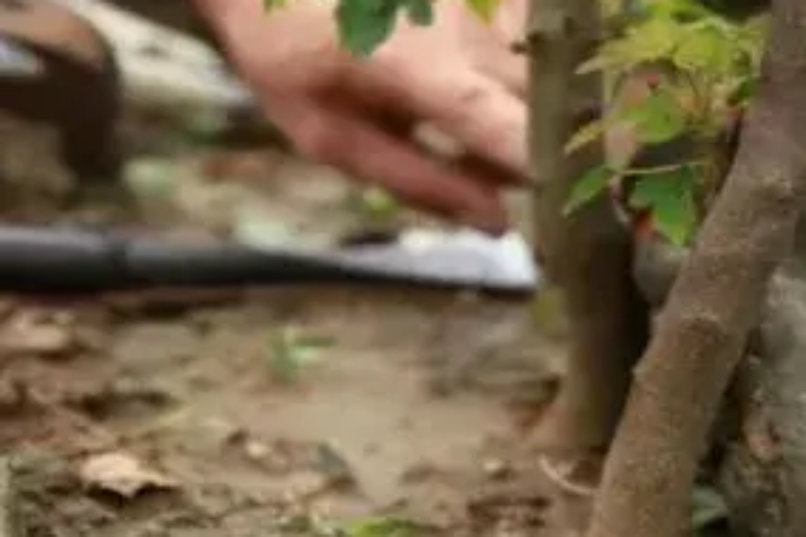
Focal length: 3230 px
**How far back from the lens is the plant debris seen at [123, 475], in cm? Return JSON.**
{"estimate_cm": 84.0}

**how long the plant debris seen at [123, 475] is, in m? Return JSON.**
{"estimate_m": 0.025}

